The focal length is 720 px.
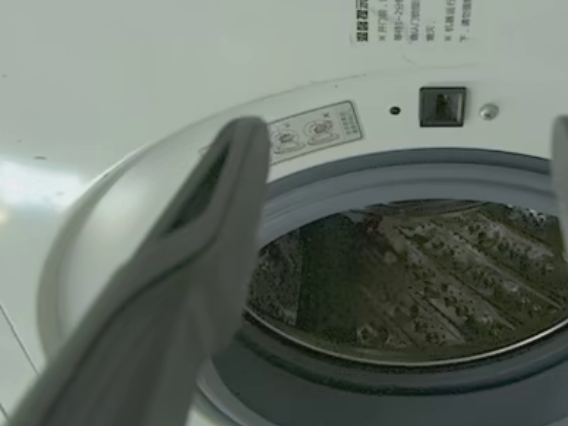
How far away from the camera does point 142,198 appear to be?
387 millimetres

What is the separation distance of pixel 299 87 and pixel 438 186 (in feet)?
0.34

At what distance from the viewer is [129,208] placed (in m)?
0.39

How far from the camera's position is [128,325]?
0.267 ft

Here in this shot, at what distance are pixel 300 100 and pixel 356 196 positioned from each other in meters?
0.07

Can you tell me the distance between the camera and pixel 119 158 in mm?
347

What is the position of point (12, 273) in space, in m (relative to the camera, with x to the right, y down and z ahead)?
(-0.142, 0.029, 0.420)

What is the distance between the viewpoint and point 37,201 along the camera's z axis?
0.37 metres

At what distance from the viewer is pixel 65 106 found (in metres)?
0.33

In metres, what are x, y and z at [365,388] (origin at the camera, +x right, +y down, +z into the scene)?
(0.070, 0.146, 0.636)

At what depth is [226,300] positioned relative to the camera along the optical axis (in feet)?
0.31

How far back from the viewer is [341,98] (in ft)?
1.09

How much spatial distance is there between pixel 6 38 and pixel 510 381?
18.96 inches

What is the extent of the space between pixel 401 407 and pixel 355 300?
0.17 meters

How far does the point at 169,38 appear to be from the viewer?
295 millimetres

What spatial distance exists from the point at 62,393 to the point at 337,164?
0.30 m

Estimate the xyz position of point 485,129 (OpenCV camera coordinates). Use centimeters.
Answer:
(9.7, -4.0, 34.0)
